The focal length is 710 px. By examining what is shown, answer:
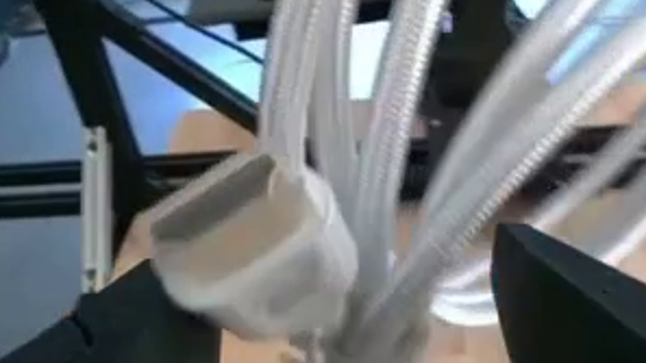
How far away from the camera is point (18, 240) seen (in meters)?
2.086

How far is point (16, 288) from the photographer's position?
192.1 centimetres

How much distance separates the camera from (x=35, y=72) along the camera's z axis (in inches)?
116.65

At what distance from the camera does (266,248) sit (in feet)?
0.286

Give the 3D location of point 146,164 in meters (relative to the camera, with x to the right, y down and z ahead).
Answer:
(-0.190, -0.020, 0.755)

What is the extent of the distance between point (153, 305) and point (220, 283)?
0.035 feet

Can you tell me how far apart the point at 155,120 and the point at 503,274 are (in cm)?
78.2

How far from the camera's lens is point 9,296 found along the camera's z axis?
190.2 cm

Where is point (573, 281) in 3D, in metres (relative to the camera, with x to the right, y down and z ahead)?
(0.029, 0.012, 0.085)

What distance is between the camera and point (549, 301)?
0.290ft

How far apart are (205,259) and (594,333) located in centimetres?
4.6

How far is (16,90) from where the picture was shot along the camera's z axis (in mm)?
2860

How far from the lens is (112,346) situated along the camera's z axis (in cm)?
6.8

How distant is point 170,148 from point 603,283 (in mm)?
749

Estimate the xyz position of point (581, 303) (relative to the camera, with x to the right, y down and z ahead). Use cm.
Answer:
(2.9, 1.3, 8.1)

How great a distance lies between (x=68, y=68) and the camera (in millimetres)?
625
